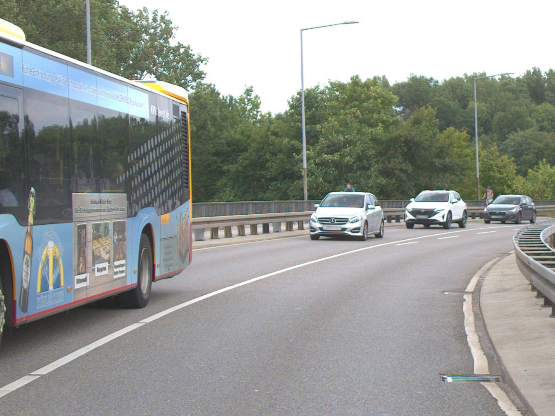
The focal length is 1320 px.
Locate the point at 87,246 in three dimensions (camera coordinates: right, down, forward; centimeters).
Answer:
(-196, 39, 1361)

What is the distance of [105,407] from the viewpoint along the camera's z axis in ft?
30.3

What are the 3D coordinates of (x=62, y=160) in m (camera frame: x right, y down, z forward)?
(-3.19, -0.70, 19.60)

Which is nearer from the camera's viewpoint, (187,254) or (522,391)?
(522,391)

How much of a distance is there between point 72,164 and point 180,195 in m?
2.34

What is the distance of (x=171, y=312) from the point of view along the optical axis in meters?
16.5

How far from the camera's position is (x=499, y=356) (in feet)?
40.5

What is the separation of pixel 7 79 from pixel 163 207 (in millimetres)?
6060

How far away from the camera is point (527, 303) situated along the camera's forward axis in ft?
56.8

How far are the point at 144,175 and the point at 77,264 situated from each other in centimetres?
362

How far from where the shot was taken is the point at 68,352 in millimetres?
12265

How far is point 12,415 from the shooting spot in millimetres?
8715

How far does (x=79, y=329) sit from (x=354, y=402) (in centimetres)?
536

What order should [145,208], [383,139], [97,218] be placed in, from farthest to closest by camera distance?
[383,139] → [145,208] → [97,218]

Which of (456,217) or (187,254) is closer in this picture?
(187,254)

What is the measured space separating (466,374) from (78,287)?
4217 millimetres

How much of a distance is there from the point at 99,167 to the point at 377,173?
61.9m

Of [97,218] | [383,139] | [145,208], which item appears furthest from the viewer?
[383,139]

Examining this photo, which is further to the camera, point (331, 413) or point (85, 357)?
point (85, 357)

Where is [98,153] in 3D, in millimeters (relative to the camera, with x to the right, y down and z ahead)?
(-2357, -711, 17472)

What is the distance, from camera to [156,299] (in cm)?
1716

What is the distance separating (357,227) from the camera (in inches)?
1628

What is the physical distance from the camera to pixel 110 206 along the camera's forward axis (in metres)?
14.5
